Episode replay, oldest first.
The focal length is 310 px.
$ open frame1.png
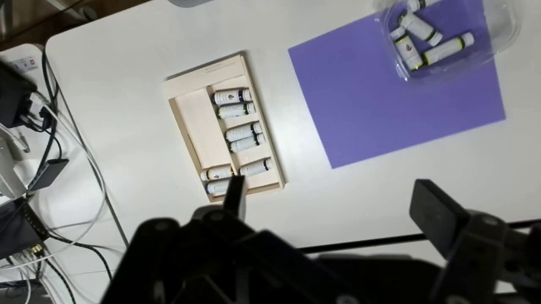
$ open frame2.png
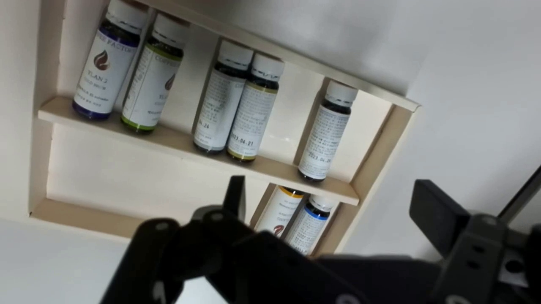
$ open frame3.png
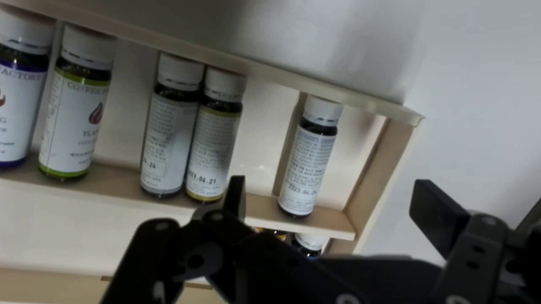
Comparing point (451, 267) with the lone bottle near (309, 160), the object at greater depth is the lone bottle near (309, 160).
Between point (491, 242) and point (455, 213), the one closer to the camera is point (491, 242).
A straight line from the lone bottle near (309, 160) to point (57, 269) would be 18.7 centimetres long.
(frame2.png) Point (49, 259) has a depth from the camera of 28.2 centimetres.
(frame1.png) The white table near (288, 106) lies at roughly 62.6 centimetres from the camera.
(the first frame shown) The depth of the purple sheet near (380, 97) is 58.6 centimetres.
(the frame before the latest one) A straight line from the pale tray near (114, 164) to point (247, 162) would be 10.6 centimetres long.
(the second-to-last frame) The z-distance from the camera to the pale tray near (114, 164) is 24.4 centimetres.
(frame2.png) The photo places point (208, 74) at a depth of 22.6 centimetres.
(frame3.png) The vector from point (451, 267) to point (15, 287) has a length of 24.7 centimetres.
